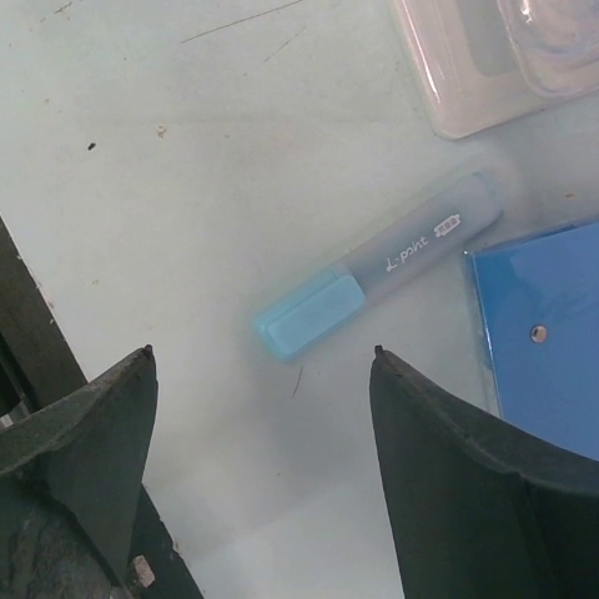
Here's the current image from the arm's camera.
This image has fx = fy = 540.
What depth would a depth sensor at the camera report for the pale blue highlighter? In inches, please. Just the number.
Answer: 8.9
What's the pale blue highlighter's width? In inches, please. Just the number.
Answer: 0.9
